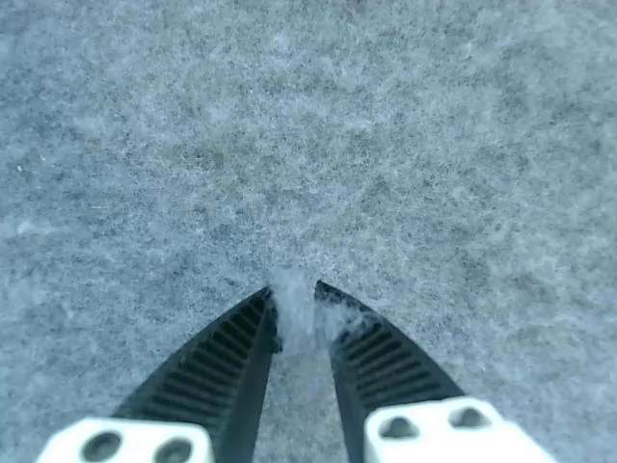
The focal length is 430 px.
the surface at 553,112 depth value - 0.136 meters.
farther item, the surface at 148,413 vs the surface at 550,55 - The surface at 550,55.
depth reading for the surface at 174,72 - 0.145 meters.
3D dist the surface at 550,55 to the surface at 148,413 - 0.149 meters.
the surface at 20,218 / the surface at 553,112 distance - 0.174 meters.
